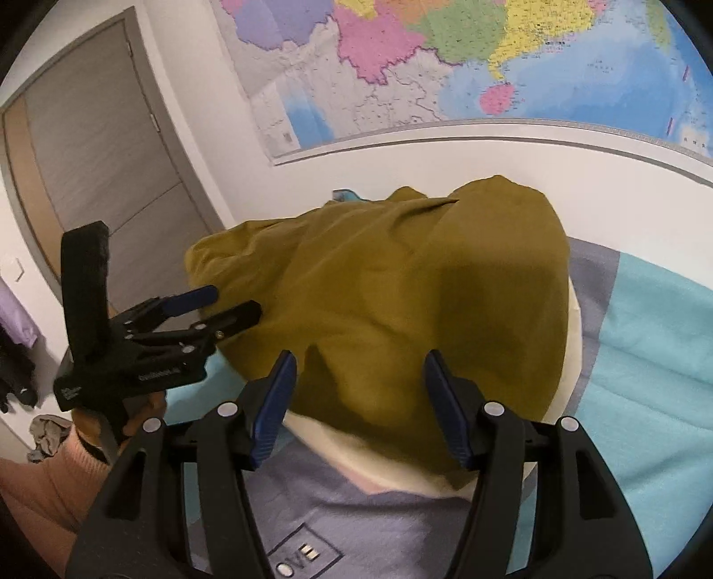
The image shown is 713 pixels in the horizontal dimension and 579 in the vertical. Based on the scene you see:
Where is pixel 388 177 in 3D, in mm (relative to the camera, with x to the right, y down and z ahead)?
(46, -153, 351)

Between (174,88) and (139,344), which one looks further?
(174,88)

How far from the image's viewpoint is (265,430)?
7.4 centimetres

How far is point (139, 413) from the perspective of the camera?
0.468ft

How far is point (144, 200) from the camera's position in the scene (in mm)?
929

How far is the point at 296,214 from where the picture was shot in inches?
25.20

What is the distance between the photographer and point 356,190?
1.366 feet

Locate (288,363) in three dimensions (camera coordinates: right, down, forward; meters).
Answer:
(-0.026, 0.029, 0.105)

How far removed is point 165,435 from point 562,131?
0.990 feet

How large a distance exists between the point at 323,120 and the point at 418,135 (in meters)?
0.172

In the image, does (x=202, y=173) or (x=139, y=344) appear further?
(x=202, y=173)

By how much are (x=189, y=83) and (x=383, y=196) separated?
91.9 cm

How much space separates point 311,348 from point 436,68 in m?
0.273

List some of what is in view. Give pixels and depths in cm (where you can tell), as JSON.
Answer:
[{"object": "peach sleeve", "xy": [49, 486]}, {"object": "grey printed cloth", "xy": [370, 530]}, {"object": "cream cushion", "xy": [572, 356], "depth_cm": 13.2}, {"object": "turquoise blanket", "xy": [646, 369]}, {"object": "grey door", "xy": [98, 147]}]

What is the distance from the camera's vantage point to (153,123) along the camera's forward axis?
836mm

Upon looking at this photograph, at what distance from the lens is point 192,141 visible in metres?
0.984

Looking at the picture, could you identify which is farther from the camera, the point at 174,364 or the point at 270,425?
the point at 174,364

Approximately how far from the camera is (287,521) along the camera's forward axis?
0.480 feet
